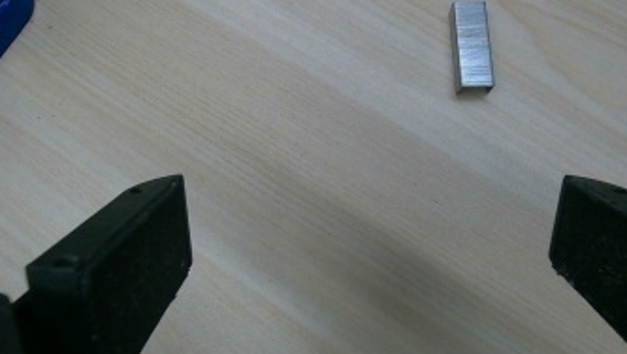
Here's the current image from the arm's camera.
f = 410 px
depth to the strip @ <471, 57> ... 14.8 cm
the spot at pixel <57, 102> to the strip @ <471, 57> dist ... 16.6 cm
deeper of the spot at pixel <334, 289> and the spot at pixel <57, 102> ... The spot at pixel <57, 102>
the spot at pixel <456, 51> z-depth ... 15.2 cm
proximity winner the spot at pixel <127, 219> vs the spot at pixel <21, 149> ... The spot at pixel <127, 219>
